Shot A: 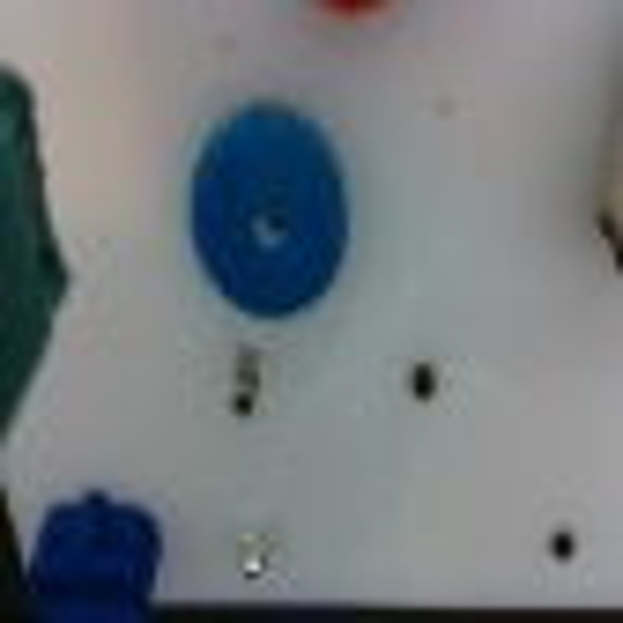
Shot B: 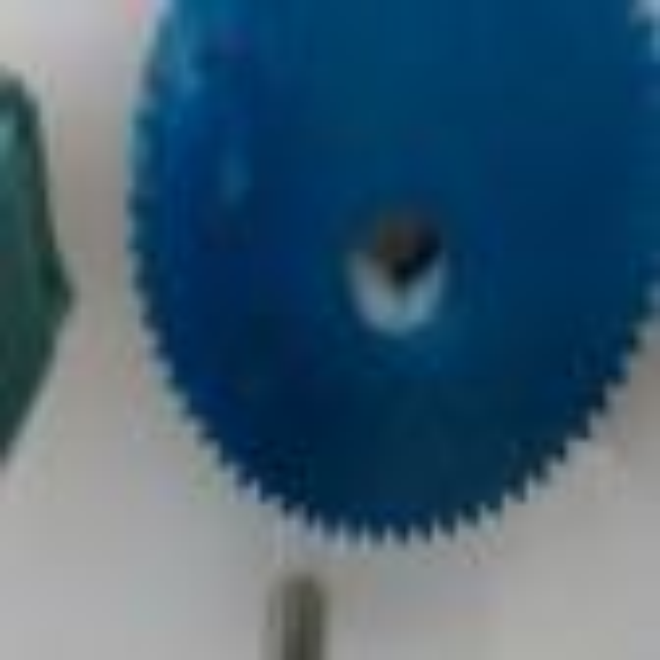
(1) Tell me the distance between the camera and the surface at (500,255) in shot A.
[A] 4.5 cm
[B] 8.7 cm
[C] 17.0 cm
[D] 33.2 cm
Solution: D
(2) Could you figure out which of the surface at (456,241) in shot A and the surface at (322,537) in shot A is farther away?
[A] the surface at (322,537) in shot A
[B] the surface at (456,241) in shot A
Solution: A
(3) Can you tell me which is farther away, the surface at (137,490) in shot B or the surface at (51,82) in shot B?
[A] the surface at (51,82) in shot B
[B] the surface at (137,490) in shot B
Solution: B
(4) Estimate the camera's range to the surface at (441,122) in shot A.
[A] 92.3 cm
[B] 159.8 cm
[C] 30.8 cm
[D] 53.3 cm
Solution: C
